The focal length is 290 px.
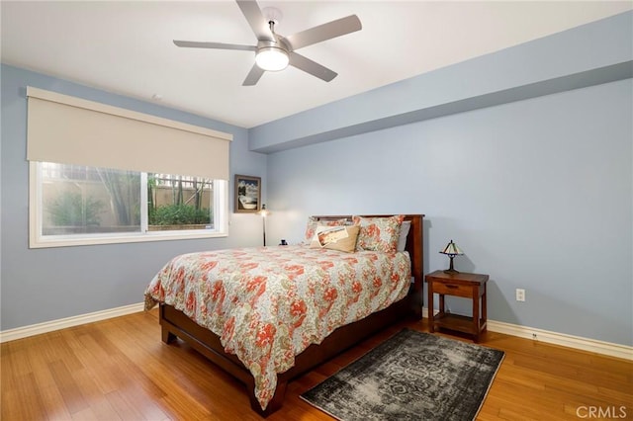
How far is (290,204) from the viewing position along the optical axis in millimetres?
4863

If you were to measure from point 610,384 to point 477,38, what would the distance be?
2691 mm

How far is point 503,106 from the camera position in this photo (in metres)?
2.88

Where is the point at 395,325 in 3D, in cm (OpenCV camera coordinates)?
(81, 119, 304)

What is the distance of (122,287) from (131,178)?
4.38 feet

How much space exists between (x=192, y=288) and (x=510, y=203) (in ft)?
9.70

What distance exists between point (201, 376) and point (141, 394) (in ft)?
1.21

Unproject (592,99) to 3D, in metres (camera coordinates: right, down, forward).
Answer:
(2.33, -0.94, 2.48)

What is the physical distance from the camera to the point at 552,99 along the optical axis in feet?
8.68

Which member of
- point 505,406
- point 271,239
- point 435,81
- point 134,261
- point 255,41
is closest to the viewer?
point 505,406

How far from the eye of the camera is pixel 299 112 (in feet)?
13.4

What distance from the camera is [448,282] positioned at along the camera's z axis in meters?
2.74

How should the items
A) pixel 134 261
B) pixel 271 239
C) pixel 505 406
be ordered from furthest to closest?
pixel 271 239
pixel 134 261
pixel 505 406

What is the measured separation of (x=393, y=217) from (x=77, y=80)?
12.0 ft

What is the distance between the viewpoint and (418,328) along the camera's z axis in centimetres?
296

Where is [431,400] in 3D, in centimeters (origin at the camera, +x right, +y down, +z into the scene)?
(70, 116, 180)

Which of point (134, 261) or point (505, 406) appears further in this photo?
point (134, 261)

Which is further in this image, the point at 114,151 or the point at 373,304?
the point at 114,151

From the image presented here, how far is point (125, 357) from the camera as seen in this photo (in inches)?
94.4

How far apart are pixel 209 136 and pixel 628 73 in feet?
14.7

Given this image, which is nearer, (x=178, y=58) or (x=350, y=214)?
(x=178, y=58)

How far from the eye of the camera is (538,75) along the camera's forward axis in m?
2.42

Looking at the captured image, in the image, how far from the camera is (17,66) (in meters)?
2.82
